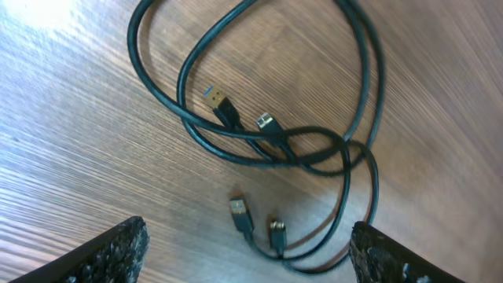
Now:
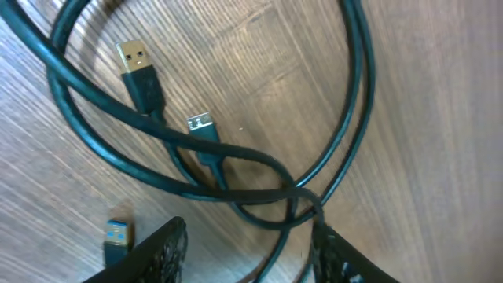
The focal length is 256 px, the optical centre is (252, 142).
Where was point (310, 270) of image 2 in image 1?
[377, 200]
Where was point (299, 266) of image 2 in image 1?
[367, 198]
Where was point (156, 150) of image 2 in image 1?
[243, 147]
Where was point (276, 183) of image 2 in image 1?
[328, 143]
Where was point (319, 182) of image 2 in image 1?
[362, 132]
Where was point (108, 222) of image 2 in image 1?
[230, 200]
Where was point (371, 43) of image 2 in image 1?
[366, 14]
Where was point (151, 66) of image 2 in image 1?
[225, 98]
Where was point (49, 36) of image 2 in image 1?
[168, 104]
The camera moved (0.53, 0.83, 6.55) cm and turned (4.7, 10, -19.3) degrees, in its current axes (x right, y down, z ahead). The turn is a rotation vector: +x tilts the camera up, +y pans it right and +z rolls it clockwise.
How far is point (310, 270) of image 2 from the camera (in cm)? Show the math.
Same point in image 1: (377, 200)
Lens distortion: small
Without the rotation = (377, 200) rotated by (-4.7, -10, 19.3) degrees = (301, 248)
Shift in y = 248 - 270 = -22 px
Pixels from centre = 248 - 142 = 106 px
Depth = (focal length · move down - pixels from centre · move ahead) / shift = (256 · 0.83 - 106 · 6.55) / (-22) = (212.48 - 694.3) / (-22) = -481.82 / (-22) = 21.9 cm
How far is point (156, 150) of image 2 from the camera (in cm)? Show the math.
Same point in image 1: (243, 147)
Lens distortion: small
Without the rotation = (243, 147) rotated by (-4.7, -10, 19.3) degrees = (193, 157)
Shift in x = 193 - 156 = 37 px
Pixels from centre = 193 - 252 = -59 px
Depth = (focal length · move right - pixels from centre · move ahead) / shift = (256 · 0.53 - (-59) · 6.55) / 37 = (135.68 - (-386.45)) / 37 = 522.13 / 37 = 14.1 cm
